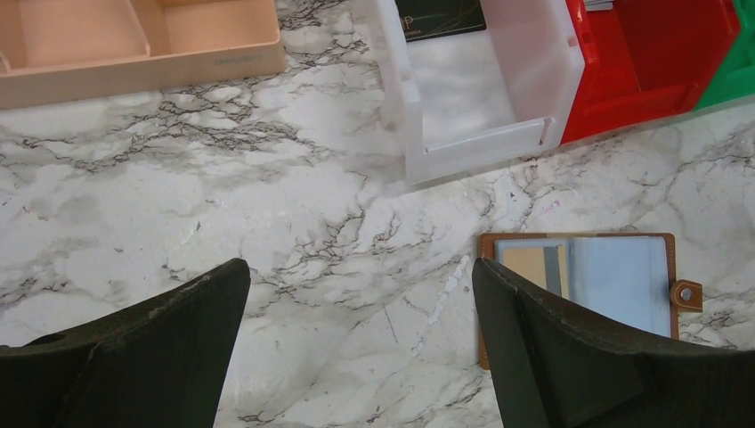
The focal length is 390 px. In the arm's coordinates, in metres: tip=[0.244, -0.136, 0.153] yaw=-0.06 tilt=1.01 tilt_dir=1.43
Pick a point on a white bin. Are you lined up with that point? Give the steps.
White bin: pixel (475, 109)
Where the gripper would land if lowered straight down: (346, 268)
Error right in the image ≈ 0.104 m
Error up in the image ≈ 0.126 m
Image right, in the arm's axes = (cos(yaw), sin(yaw)) = (cos(-0.06), sin(-0.06)) = (0.998, -0.060)
Image up, in the arm's axes = (-sin(yaw), cos(yaw)) = (0.060, 0.998)
Move = error right × image right + error up × image up = 0.104 × (0.998, -0.060) + 0.126 × (0.060, 0.998) = (0.111, 0.120) m
Target = tip + move = (0.244, -0.136) + (0.111, 0.120) = (0.355, -0.016) m
Distance to move = √(0.111² + 0.120²) = 0.163 m
Lined up (within 0.02 m)? 0.163 ≥ 0.02, so no
